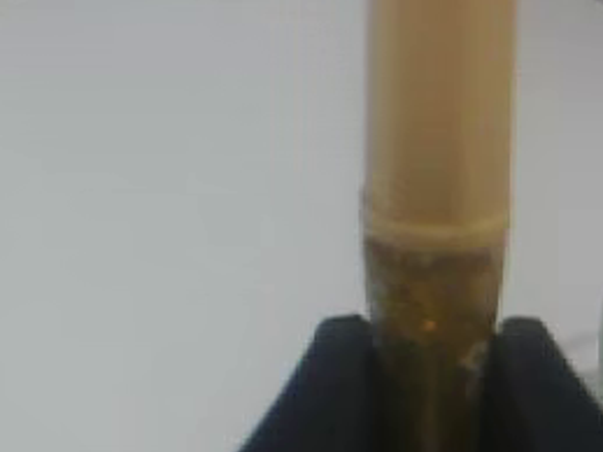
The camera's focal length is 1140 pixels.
Question: Could you estimate how far the glue stick at pixel 438,75 is from the camera in inches?
Answer: 3.8 inches from the camera.

Question: Ranking point 15,362 and point 131,99 by distance from the camera, which comes out farther?
Answer: Point 131,99.

Question: Point 175,436 closer than 34 inches to the lens? Write 1 for yes and 0 for no.
Answer: 1

Question: depth from camera for point 115,31
I need it in inches.
Answer: Point 115,31 sits about 30.4 inches away.

Question: What depth would a depth sensor at the camera report for point 80,17 in inches?
Answer: 31.2 inches.

Question: how far is point 131,99 from point 80,17 in real life
I need it in inches.
Answer: 5.3 inches or so.

Question: What distance is point 490,345 from the camera at in inches?
Answer: Approximately 4.4 inches.

